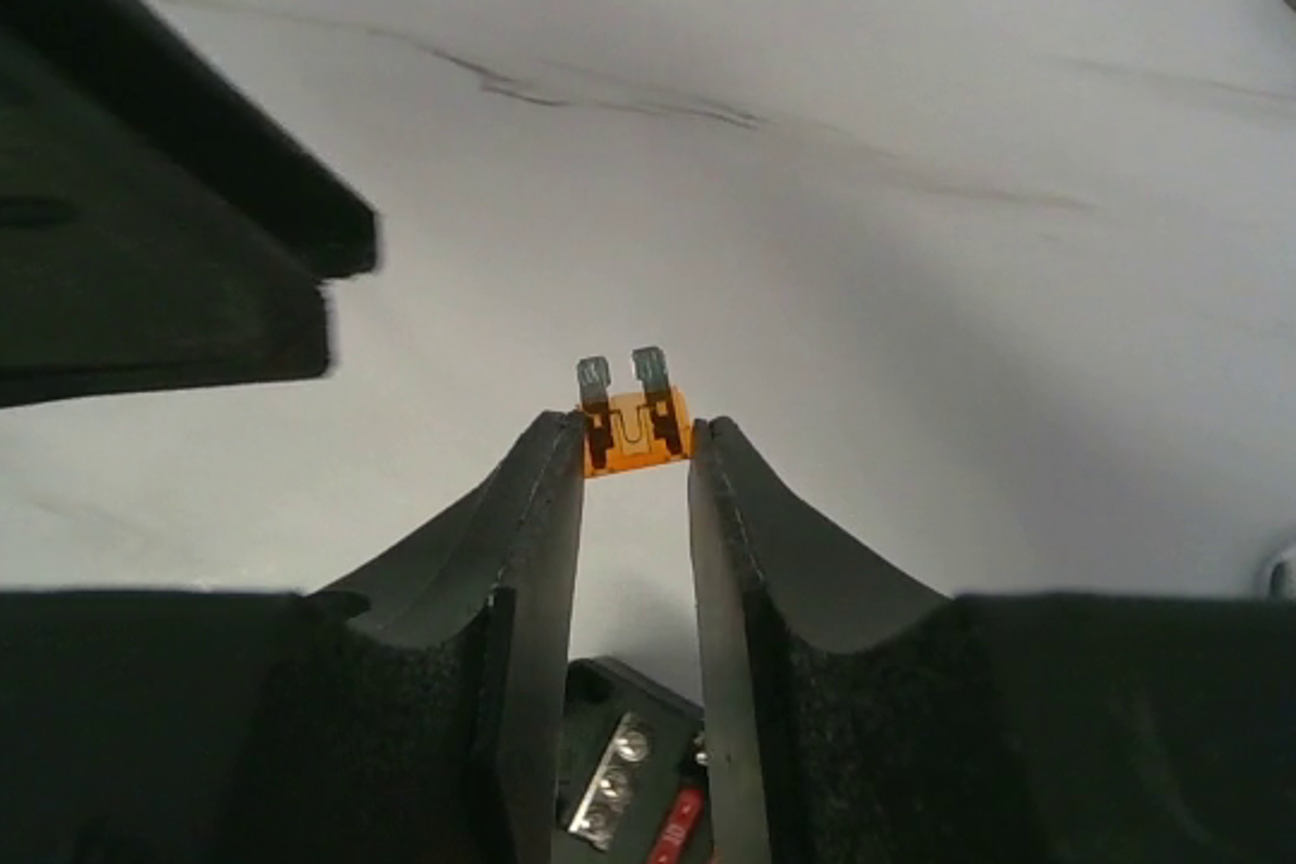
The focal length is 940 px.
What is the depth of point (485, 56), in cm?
31.9
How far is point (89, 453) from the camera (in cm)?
29.1
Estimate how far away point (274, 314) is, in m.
0.120
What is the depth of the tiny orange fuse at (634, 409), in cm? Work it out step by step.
Physical size ≈ 1.5 cm
Edge pixels: (587, 418), (684, 400)
Size in pixels = √((684 − 587)² + (418 − 400)²) = 99 px
Depth = focal length × physical size / size in pixels = 940 × 1.5 / 99 = 14.2 cm
